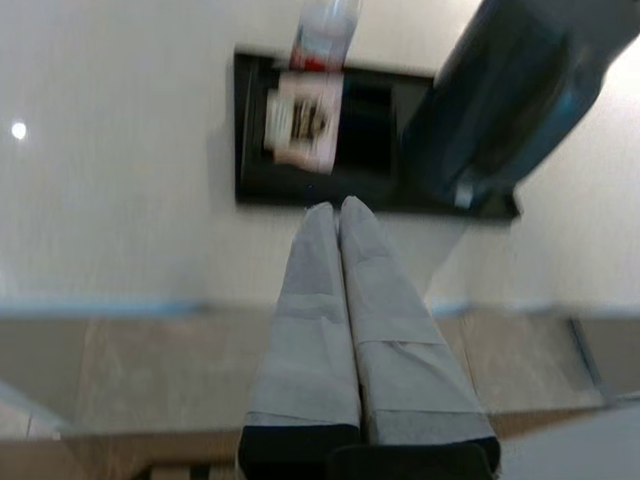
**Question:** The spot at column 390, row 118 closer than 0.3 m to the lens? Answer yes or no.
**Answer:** no

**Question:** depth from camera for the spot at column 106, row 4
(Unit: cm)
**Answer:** 61.5 cm

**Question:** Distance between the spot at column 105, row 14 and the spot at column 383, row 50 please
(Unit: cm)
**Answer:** 40.1 cm

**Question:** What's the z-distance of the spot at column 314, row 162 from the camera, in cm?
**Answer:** 49.0 cm

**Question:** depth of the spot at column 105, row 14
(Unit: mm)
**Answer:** 605 mm

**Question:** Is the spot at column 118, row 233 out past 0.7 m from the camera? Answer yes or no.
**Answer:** no

